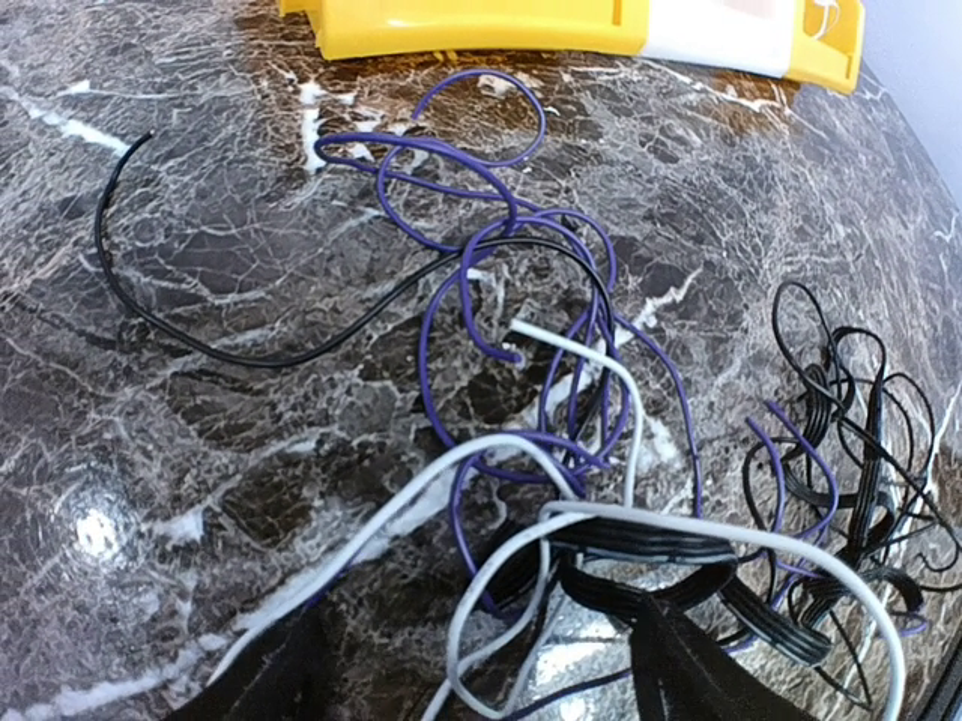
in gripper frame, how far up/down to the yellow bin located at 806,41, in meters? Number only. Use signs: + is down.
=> -0.17
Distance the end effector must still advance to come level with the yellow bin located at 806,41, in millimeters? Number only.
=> 200
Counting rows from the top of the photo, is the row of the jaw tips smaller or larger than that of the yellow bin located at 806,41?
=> larger
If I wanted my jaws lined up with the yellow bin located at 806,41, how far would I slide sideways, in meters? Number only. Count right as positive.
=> 0.19
